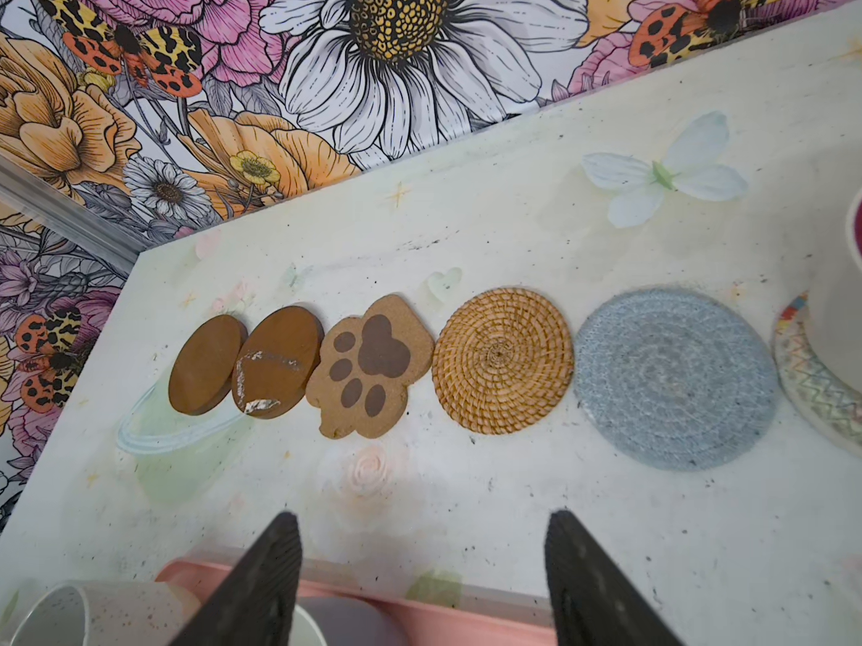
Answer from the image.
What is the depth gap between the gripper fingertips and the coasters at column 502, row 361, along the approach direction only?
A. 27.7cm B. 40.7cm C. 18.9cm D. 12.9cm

C

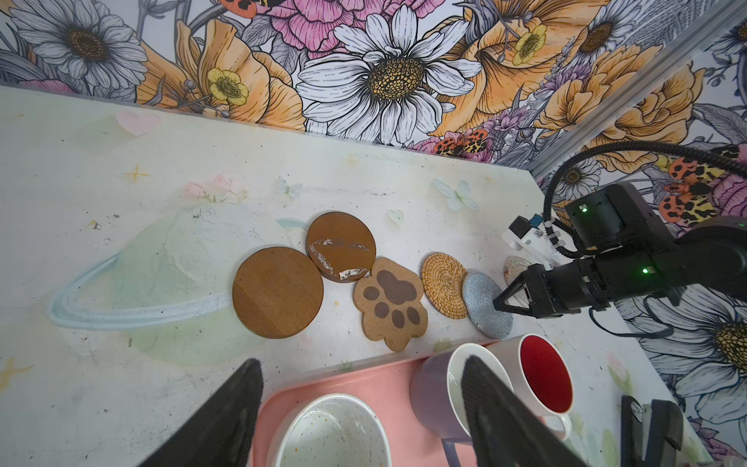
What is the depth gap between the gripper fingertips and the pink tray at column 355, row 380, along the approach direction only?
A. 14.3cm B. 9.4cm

A

